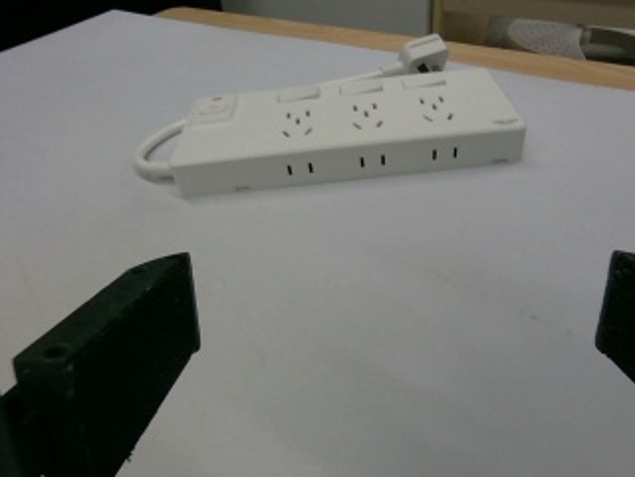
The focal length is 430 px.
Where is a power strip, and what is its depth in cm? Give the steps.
Position in the image: (433, 122)
Opposite edges: (175, 149), (514, 112)
Size in the image = sqrt((514 - 175)**2 + (149 - 112)**2) = 341 px
Actual size ~ 21.0 cm
Depth = focal length * actual size / size in the image = 430 * 21.0 / 341 = 26.5 cm
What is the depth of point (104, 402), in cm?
6.4
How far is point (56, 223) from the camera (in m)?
0.26
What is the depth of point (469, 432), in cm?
15.4
